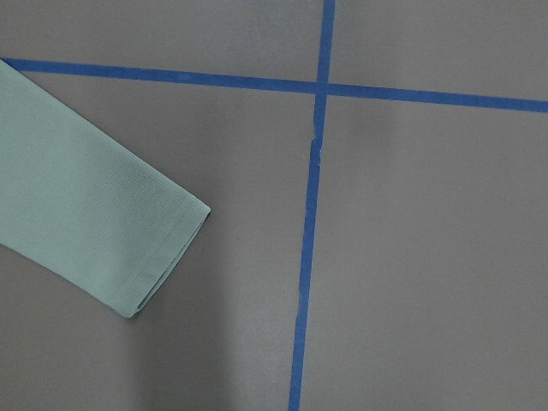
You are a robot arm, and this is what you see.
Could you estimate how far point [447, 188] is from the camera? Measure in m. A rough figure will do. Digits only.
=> 0.35
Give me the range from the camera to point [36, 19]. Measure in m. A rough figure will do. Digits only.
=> 0.34
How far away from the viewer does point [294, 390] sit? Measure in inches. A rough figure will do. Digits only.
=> 14
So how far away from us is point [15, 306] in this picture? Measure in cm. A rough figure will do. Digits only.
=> 36
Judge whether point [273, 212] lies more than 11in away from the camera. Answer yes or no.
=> yes
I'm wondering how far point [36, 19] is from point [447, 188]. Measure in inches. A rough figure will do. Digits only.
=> 15
